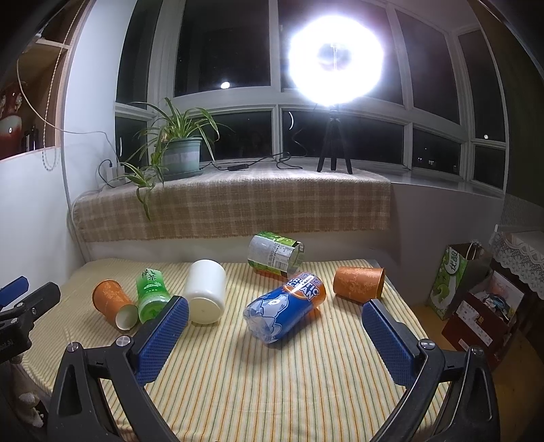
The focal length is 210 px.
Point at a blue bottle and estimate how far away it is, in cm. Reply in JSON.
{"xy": [284, 312], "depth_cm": 26.6}
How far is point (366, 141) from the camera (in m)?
1.130
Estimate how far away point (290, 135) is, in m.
1.107
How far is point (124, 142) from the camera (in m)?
0.736
